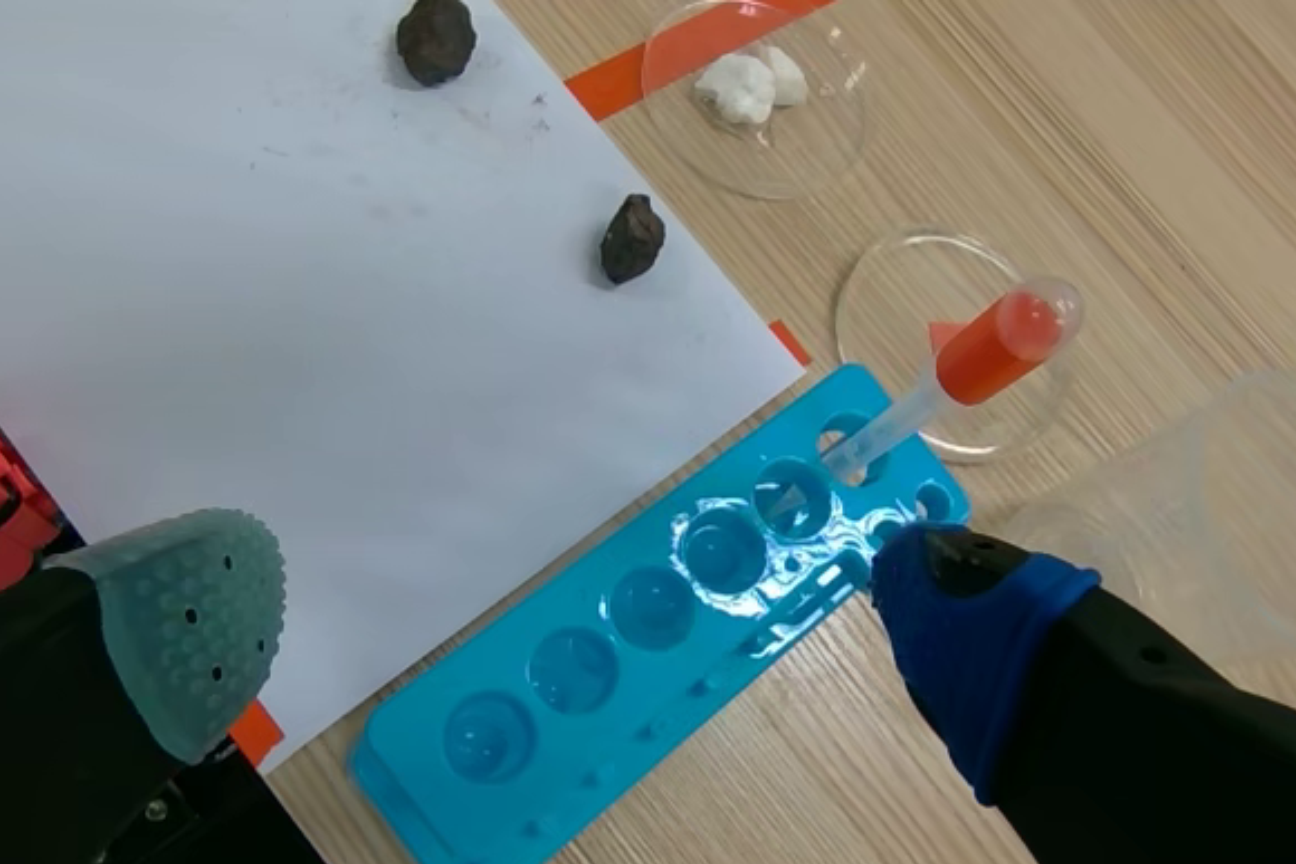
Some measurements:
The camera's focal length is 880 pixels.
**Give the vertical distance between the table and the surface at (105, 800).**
15.7 cm

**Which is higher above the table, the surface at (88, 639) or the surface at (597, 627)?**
The surface at (88, 639)

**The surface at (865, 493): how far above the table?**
7.2 cm

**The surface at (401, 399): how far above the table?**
0.0 cm

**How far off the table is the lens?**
26.3 cm

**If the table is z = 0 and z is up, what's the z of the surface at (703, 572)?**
6.6 cm

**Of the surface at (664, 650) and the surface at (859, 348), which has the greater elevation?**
The surface at (664, 650)

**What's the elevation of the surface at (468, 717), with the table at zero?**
5.8 cm

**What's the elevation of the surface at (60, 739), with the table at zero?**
16.5 cm

